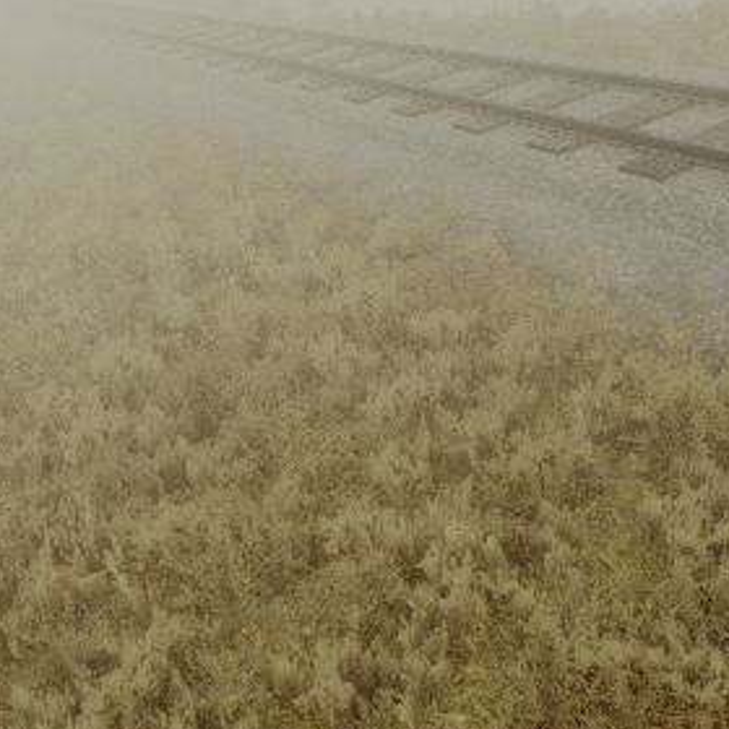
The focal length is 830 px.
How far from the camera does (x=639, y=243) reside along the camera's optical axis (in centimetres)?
760

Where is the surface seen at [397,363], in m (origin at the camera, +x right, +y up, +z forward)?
(0.20, 0.03, 6.43)

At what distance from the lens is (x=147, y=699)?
4524 millimetres

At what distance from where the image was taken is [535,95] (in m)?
10.9

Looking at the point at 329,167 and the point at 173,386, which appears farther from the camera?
the point at 329,167

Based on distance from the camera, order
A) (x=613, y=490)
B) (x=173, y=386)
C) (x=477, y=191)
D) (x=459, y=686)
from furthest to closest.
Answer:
(x=477, y=191)
(x=173, y=386)
(x=613, y=490)
(x=459, y=686)

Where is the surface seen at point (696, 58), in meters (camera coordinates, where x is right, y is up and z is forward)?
(4.61, 4.43, 12.62)

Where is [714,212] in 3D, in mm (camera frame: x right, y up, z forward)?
(2863, 1336, 7657)

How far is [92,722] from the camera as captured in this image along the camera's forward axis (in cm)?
400

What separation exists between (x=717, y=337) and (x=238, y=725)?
431 cm

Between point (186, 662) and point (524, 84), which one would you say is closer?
point (186, 662)

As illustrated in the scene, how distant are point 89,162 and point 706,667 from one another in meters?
10.5

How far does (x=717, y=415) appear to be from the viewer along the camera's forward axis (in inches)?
224

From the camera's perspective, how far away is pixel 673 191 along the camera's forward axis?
8.07m

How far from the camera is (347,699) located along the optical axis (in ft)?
14.0

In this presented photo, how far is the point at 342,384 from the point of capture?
22.3 ft

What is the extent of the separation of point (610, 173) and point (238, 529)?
553 centimetres

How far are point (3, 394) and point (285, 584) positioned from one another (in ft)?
10.7

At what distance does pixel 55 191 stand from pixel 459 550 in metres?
8.80

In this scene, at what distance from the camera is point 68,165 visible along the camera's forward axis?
36.7ft

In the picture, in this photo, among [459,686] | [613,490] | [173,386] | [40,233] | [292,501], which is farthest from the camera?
[40,233]

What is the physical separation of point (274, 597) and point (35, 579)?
4.93 feet

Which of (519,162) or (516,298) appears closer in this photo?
(516,298)
